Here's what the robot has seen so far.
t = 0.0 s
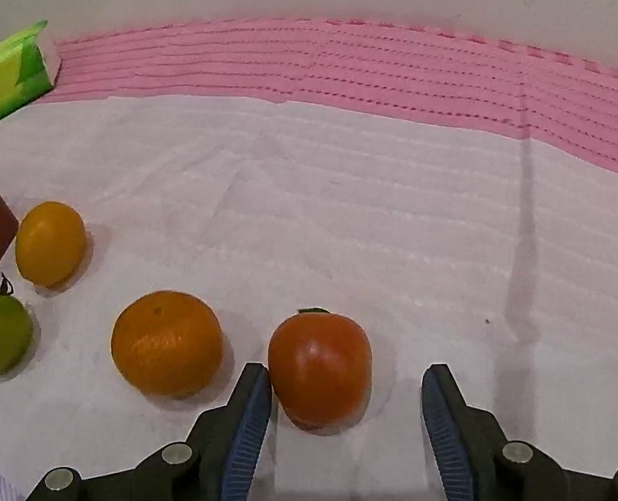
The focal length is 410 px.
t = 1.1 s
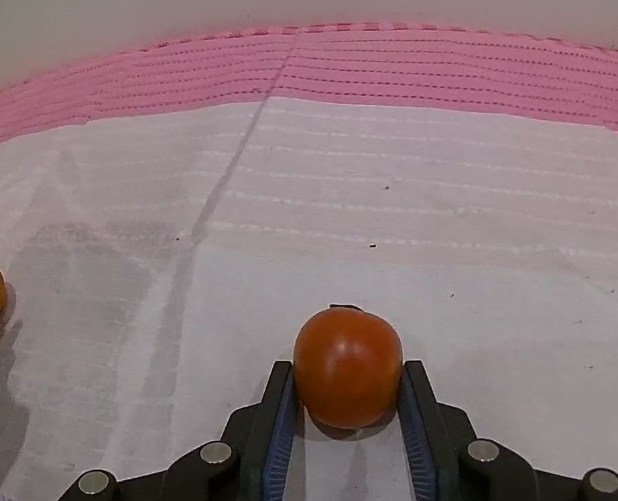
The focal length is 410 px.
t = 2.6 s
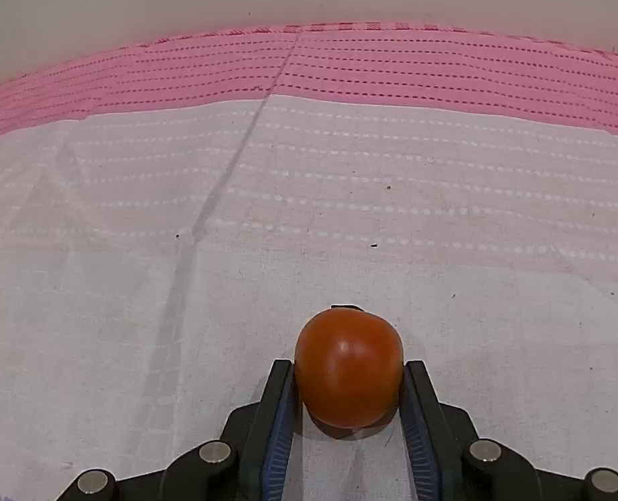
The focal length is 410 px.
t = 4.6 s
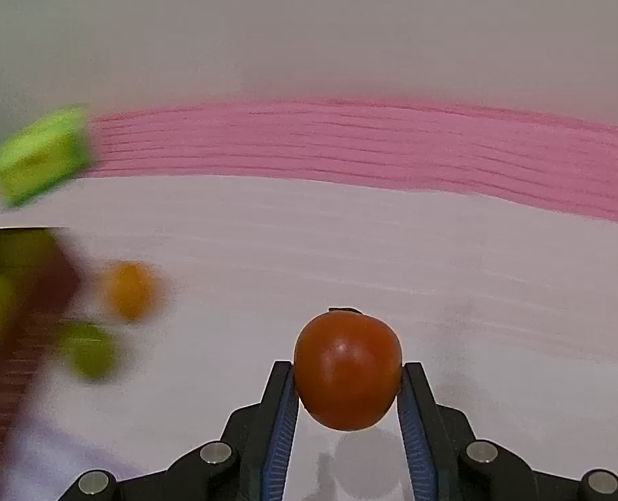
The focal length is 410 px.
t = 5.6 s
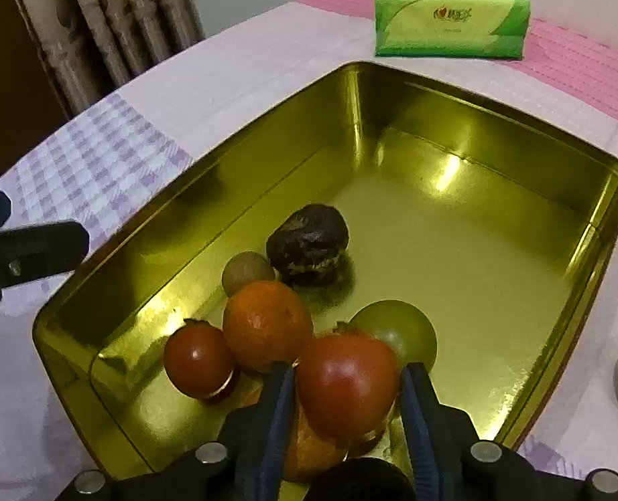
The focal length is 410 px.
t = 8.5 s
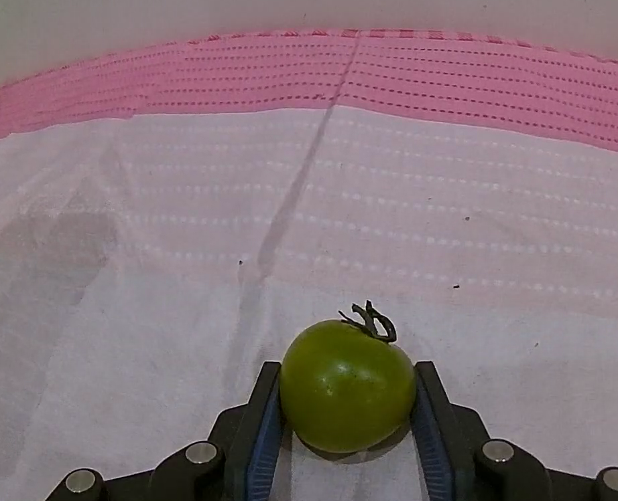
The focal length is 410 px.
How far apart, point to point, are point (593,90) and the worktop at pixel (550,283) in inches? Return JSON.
{"estimate_in": 8.3}
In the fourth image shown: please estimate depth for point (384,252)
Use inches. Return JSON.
{"estimate_in": 10.4}
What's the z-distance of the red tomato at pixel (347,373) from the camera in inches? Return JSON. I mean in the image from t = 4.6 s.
{"estimate_in": 4.0}
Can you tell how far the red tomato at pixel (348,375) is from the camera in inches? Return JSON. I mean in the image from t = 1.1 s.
{"estimate_in": 4.0}
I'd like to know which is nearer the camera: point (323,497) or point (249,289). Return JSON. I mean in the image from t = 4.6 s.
{"estimate": "point (323,497)"}
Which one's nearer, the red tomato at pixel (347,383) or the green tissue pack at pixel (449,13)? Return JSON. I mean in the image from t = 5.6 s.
{"estimate": "red tomato"}
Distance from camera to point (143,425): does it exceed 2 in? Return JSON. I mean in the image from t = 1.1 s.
{"estimate": true}
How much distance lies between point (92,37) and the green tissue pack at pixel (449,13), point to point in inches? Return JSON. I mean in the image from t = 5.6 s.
{"estimate_in": 36.7}
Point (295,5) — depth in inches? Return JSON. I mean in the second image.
{"estimate_in": 13.2}
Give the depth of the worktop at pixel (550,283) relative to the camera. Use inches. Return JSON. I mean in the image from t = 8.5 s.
{"estimate_in": 5.5}
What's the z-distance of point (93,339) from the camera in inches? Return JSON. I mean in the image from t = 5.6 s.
{"estimate_in": 7.2}
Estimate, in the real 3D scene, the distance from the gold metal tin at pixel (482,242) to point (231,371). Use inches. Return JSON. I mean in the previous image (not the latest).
{"estimate_in": 5.2}
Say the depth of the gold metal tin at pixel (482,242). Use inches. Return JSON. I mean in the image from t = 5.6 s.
{"estimate_in": 7.5}
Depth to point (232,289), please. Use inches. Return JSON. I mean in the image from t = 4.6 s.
{"estimate_in": 10.3}
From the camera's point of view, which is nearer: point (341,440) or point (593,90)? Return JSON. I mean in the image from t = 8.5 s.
{"estimate": "point (341,440)"}
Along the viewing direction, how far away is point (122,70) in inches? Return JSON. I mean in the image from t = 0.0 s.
{"estimate_in": 12.6}
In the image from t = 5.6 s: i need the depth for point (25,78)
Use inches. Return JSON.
{"estimate_in": 31.7}
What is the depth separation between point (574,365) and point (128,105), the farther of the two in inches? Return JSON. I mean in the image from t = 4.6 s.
{"estimate_in": 13.4}
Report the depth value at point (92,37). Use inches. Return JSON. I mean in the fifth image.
{"estimate_in": 33.1}
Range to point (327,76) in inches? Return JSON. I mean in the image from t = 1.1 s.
{"estimate_in": 10.6}
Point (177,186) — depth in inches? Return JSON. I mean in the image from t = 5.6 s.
{"estimate_in": 7.4}
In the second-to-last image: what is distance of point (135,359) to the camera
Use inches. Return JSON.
{"estimate_in": 7.3}
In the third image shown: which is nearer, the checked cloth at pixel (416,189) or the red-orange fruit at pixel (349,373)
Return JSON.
{"estimate": "red-orange fruit"}
